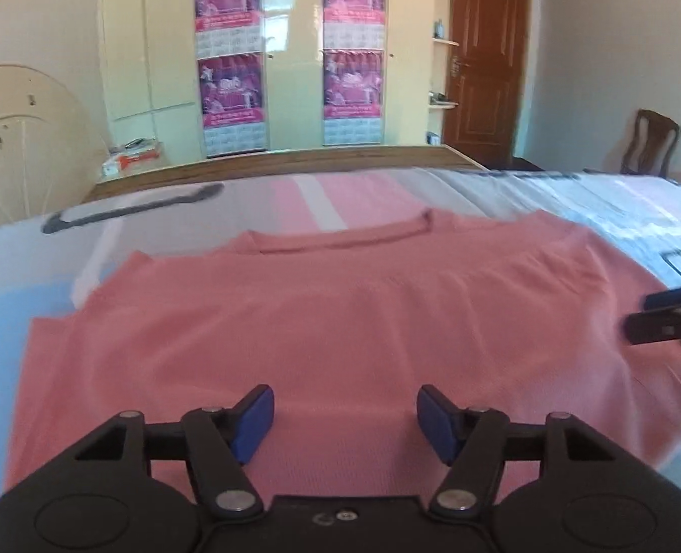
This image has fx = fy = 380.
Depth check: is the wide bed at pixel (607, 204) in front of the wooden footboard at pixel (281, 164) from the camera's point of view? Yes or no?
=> yes
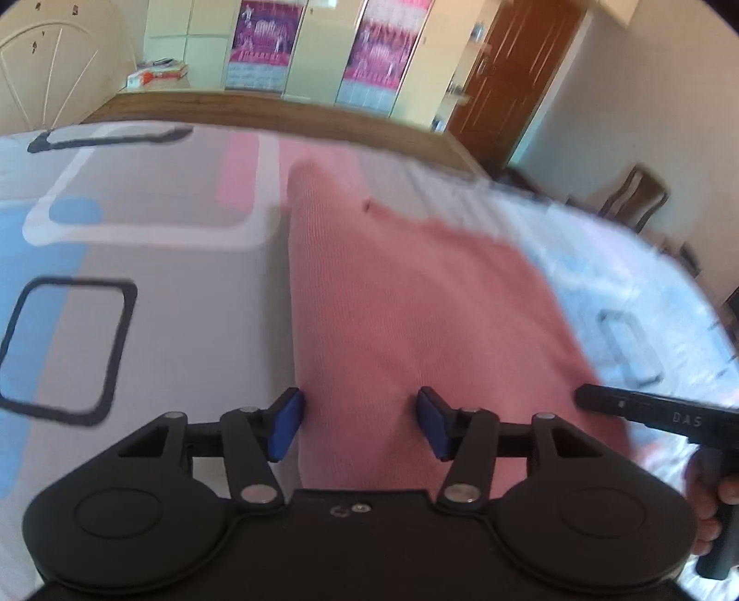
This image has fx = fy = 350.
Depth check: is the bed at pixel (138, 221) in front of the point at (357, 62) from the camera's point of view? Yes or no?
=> yes
